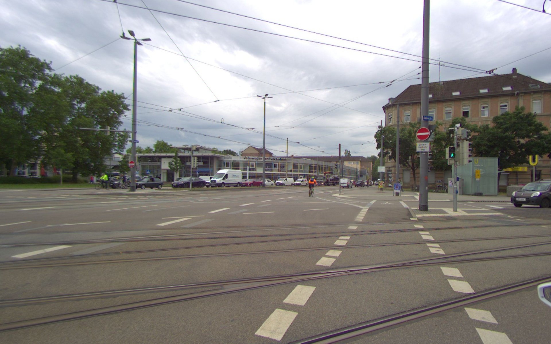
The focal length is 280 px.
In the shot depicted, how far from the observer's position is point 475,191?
3110cm

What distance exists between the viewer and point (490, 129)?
126 feet

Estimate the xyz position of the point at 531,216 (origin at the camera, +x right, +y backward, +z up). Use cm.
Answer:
(1081, -1204, -173)

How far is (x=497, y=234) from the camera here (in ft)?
25.7

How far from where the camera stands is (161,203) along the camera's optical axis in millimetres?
14045

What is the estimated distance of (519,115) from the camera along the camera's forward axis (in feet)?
124

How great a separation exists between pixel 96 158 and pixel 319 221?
185 ft

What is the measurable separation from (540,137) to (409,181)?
19050 millimetres

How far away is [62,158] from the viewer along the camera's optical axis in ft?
120

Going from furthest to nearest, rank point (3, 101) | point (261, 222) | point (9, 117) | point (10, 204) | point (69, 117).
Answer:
1. point (69, 117)
2. point (3, 101)
3. point (9, 117)
4. point (10, 204)
5. point (261, 222)

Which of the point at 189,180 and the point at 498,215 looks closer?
the point at 498,215

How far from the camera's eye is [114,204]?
13046 mm

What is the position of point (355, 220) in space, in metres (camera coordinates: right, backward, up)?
(2.77, -10.04, -1.57)

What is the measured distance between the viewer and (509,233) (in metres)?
7.89

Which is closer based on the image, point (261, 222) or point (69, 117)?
point (261, 222)

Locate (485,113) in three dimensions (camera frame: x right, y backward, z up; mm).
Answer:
(34916, -47562, 9790)

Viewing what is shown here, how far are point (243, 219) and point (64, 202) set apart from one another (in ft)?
34.5

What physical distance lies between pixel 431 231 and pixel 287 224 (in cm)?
407

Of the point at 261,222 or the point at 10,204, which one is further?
the point at 10,204

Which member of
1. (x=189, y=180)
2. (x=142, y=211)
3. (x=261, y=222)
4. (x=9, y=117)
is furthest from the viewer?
(x=9, y=117)

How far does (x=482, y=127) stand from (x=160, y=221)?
46.8 metres

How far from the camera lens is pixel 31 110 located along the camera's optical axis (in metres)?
40.8

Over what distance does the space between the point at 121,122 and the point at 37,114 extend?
18.7m
